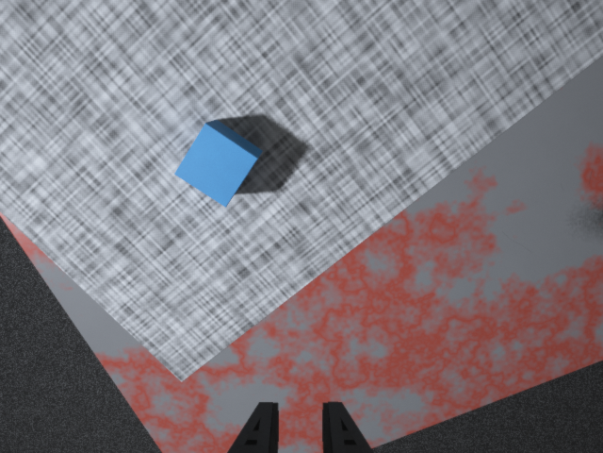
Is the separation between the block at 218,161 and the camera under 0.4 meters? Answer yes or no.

yes

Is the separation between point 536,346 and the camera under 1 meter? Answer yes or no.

yes

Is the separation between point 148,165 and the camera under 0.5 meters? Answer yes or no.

yes

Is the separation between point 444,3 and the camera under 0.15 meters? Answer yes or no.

no

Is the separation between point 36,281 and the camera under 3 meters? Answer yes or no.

yes

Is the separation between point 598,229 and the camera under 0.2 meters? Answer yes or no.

no

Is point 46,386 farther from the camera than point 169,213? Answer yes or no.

yes

